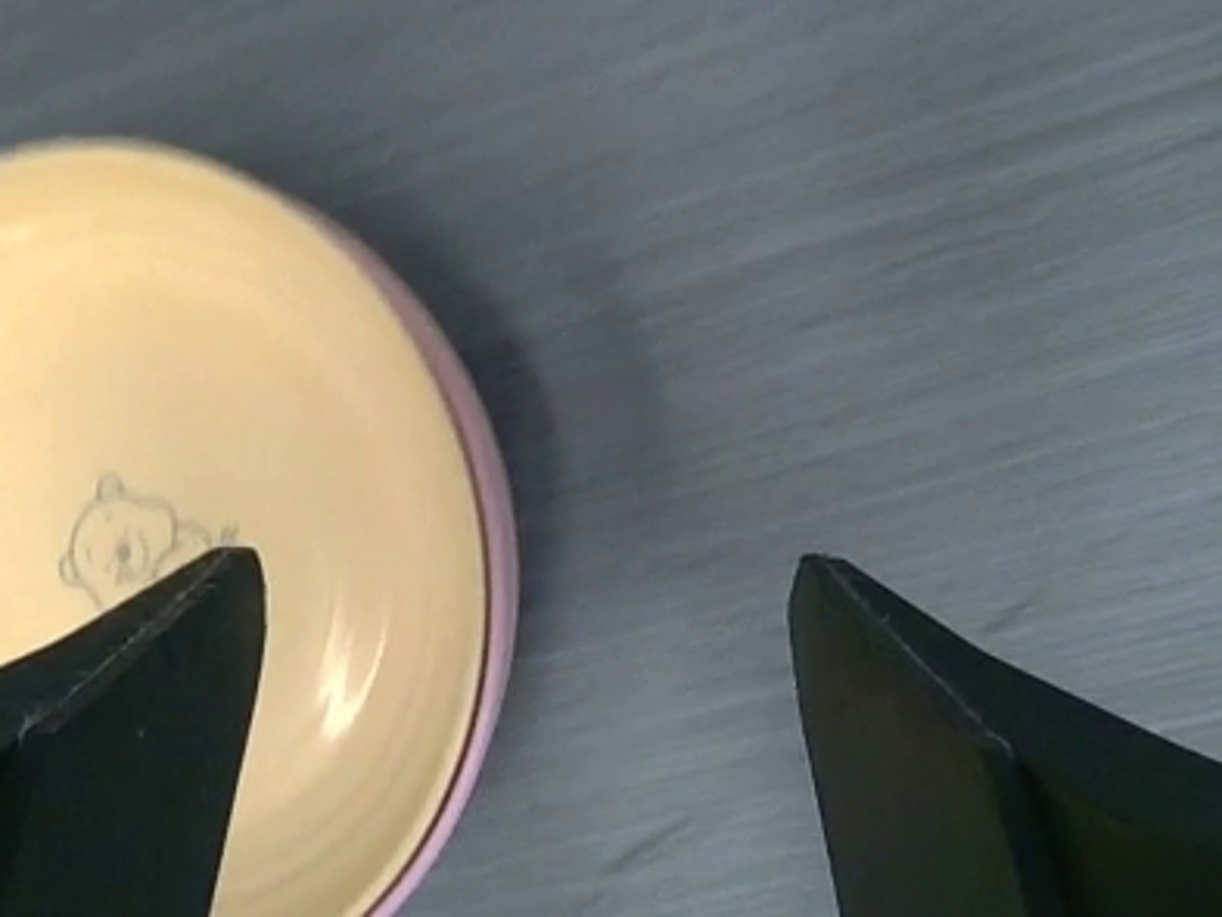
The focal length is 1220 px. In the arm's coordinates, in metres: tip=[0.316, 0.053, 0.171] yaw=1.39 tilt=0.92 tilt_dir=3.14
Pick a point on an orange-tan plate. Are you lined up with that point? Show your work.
Orange-tan plate: at (97, 362)
Spot straight below the gripper: (675, 529)
Error right in the image ≈ -0.148 m
Error up in the image ≈ 0.042 m
Image right, in the arm's axes = (cos(yaw), sin(yaw)) = (cos(1.39), sin(1.39)) = (0.180, 0.984)
Image up, in the arm's axes = (-sin(yaw), cos(yaw)) = (-0.984, 0.180)
Move = error right × image right + error up × image up = -0.148 × (0.180, 0.984) + 0.042 × (-0.984, 0.180) = (-0.068, -0.138) m
Goal = tip + move = (0.316, 0.053) + (-0.068, -0.138) = (0.248, -0.085) m
Length of the move = √((-0.068)² + (-0.138)²) = 0.154 m
Lined up (within 0.02 m)? 0.154 ≥ 0.02, so no
